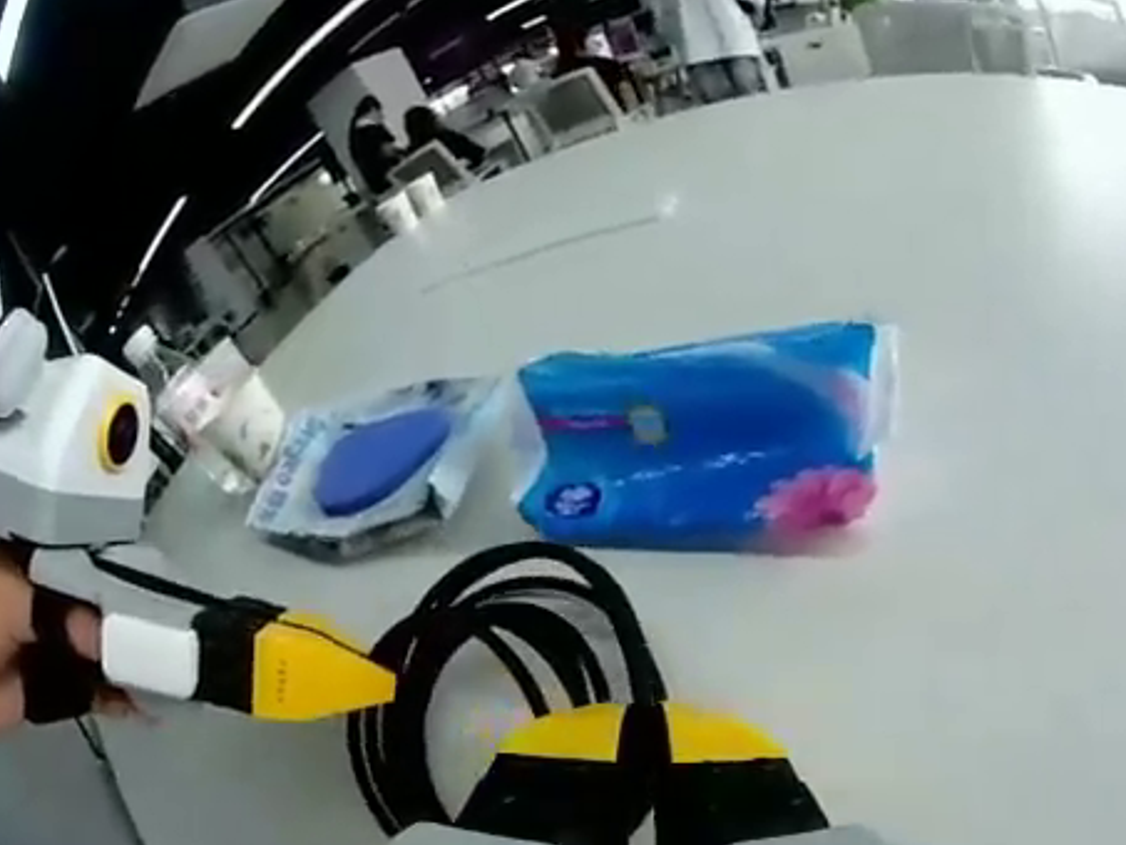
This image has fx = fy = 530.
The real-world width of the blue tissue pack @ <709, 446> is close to 3 in.
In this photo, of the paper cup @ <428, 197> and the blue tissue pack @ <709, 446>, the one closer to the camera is the blue tissue pack.
